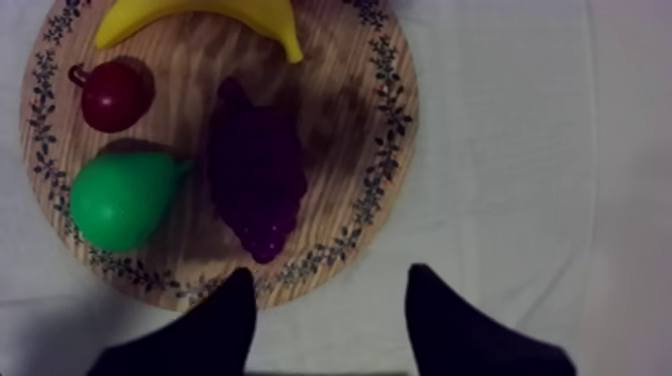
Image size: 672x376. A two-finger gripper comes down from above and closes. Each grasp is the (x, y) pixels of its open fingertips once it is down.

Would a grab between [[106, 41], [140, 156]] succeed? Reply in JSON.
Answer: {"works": false, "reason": "blocked"}

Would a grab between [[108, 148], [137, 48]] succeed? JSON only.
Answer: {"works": false, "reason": "blocked"}

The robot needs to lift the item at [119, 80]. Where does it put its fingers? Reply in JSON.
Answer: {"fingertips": [[74, 75], [173, 123]]}

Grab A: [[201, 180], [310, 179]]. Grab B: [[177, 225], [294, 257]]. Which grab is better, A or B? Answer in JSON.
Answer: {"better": "A", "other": "slips"}

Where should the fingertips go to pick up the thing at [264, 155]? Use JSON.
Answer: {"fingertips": [[195, 180], [315, 167]]}

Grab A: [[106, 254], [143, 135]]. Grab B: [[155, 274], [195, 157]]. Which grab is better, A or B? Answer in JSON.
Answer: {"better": "A", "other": "misses"}

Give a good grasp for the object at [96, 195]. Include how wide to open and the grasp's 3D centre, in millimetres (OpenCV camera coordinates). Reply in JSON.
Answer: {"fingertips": [[87, 143], [165, 243]], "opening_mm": 86, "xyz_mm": [-146, 4, 226]}

